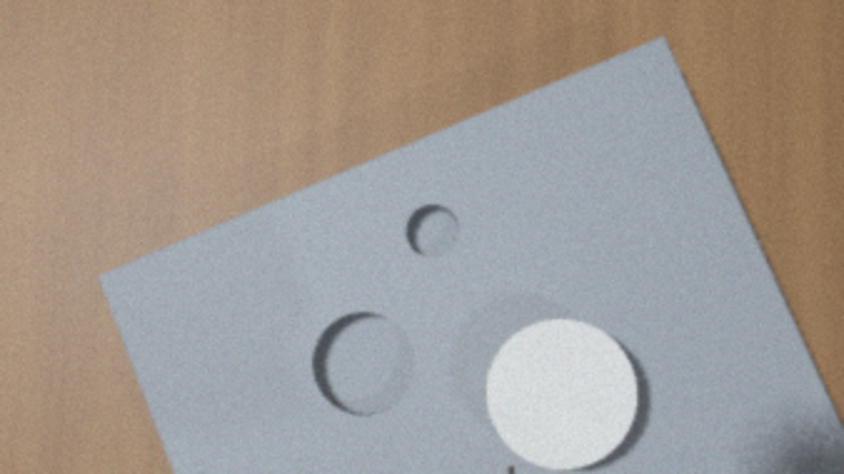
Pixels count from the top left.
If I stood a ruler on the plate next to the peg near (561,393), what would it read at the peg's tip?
approximately 0.01 m
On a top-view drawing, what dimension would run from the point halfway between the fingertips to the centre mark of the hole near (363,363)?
approximately 0.02 m
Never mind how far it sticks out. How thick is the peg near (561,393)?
approximately 0.03 m
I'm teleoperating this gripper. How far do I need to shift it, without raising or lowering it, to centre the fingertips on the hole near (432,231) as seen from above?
approximately 0.05 m
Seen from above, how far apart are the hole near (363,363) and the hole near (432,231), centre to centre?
approximately 0.03 m
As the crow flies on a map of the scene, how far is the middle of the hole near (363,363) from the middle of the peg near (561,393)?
approximately 0.04 m
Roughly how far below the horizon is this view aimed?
approximately 82 degrees
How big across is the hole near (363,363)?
approximately 0.02 m
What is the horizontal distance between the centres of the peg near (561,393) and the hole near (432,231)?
approximately 0.04 m
